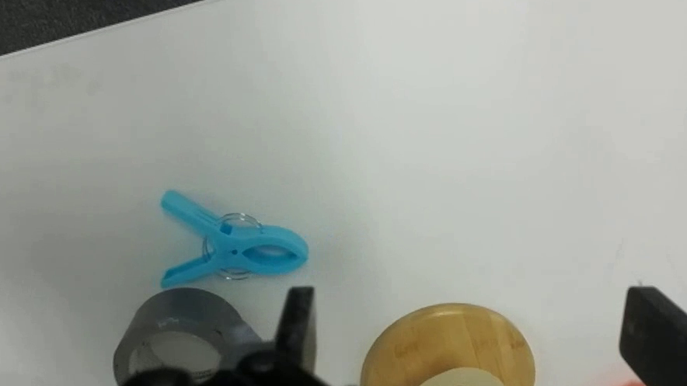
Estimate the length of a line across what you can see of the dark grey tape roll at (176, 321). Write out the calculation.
Physical span ≈ 10.6 cm
Opposite edges: (123, 337), (255, 333)
Apparent span = sqrt((255 - 123)^2 + (337 - 333)^2) = 132 px
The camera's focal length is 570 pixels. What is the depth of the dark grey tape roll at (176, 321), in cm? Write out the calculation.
Depth = focal length * physical span / apparent span = 570 * 10.6 / 132 = 45.8 cm
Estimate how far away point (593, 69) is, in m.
0.445
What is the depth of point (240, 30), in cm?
41.5
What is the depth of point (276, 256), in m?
0.480
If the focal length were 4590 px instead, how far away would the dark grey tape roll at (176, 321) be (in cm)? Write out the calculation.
Depth = focal length * physical span / apparent span = 4590 * 10.6 / 132 = 368.6 cm
